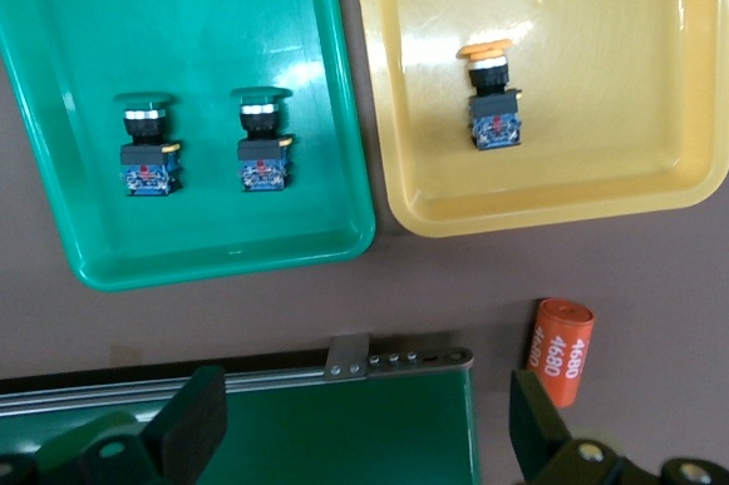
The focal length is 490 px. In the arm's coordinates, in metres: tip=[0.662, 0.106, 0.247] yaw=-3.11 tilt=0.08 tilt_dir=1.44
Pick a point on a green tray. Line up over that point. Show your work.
Green tray: at (196, 3)
Where the gripper would land: (392, 220)
Error right in the picture: about -0.147 m
Error up in the picture: about 0.175 m
Picture right, in the arm's axes = (cos(yaw), sin(yaw)) = (cos(-3.11), sin(-3.11)) = (-1.000, -0.032)
Picture up, in the arm's axes = (-sin(yaw), cos(yaw)) = (0.032, -1.000)
Move = error right * picture right + error up * picture up = -0.147 * (-1.000, -0.032) + 0.175 * (0.032, -1.000) = (0.153, -0.170) m
Goal = tip + move = (0.662, 0.106) + (0.153, -0.170) = (0.815, -0.064) m
Distance to move = sqrt(0.153^2 + (-0.170)^2) = 0.229 m
Lined up before moving (within 0.02 m)? 0.229 >= 0.02, so no
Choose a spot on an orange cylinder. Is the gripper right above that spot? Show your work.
Orange cylinder: at (565, 322)
Where the gripper would land: (392, 220)
Error right in the picture: about 0.141 m
Error up in the picture: about -0.080 m
Picture right, in the arm's axes = (cos(yaw), sin(yaw)) = (cos(-3.11), sin(-3.11)) = (-1.000, -0.032)
Picture up, in the arm's axes = (-sin(yaw), cos(yaw)) = (0.032, -1.000)
Move = error right * picture right + error up * picture up = 0.141 * (-1.000, -0.032) + (-0.080) * (0.032, -1.000) = (-0.144, 0.075) m
Goal = tip + move = (0.662, 0.106) + (-0.144, 0.075) = (0.518, 0.181) m
Distance to move = sqrt((-0.144)^2 + 0.075^2) = 0.162 m
Lined up (within 0.02 m)? 0.162 >= 0.02, so no
